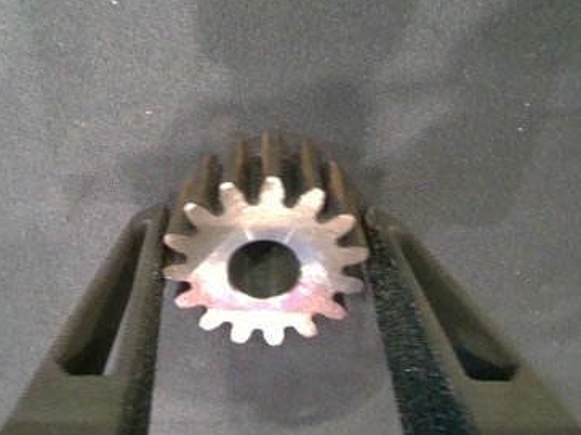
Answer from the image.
Question: What's the length of the vector from the smaller gear at (268, 259) to the surface at (255, 365)?
Answer: 5 cm

Question: The surface at (16, 21) and the surface at (240, 219): distance?
Answer: 6 cm

Question: The smaller gear at (268, 259) is how far from the camera?
Answer: 12 cm

Question: What is the distance between the camera and the surface at (240, 219)?
Answer: 11 cm

